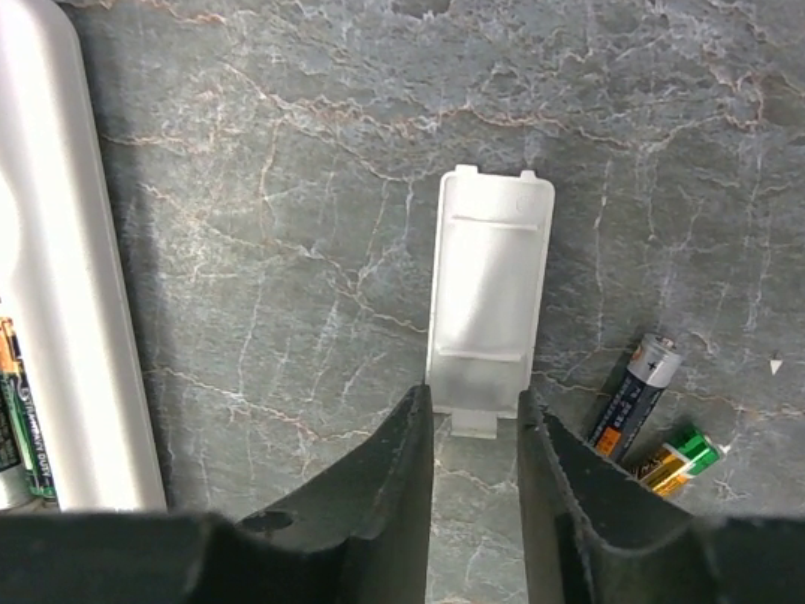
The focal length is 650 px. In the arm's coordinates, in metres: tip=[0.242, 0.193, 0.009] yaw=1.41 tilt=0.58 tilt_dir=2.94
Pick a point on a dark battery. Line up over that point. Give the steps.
Dark battery: pixel (17, 393)
Going straight down, the gripper lands at: (476, 396)
Gap right in the picture ≈ -0.094 m
Gap up in the picture ≈ 0.008 m
Picture right, in the arm's axes = (cos(yaw), sin(yaw)) = (cos(1.41), sin(1.41)) = (0.160, 0.987)
Picture up, in the arm's axes = (-sin(yaw), cos(yaw)) = (-0.987, 0.160)
Move = gap right * picture right + gap up * picture up = -0.094 * (0.160, 0.987) + 0.008 * (-0.987, 0.160) = (-0.023, -0.091) m
Target = tip + move = (0.242, 0.193) + (-0.023, -0.091) = (0.219, 0.102) m
Distance to move = sqrt((-0.023)^2 + (-0.091)^2) = 0.094 m
Lined up to begin with (within 0.02 m)? 0.094 >= 0.02, so no
